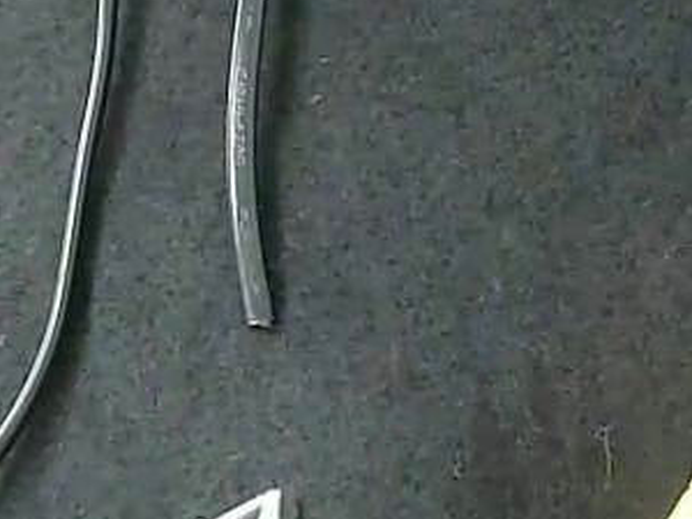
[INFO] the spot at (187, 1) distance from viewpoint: 8.5 inches
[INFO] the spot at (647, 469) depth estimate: 6.2 inches
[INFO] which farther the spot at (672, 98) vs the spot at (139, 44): the spot at (139, 44)
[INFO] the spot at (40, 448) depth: 7.3 inches
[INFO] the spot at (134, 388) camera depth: 7.3 inches
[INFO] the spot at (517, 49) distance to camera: 7.6 inches
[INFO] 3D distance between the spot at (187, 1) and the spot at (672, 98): 3.8 inches
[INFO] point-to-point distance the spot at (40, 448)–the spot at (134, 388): 0.8 inches
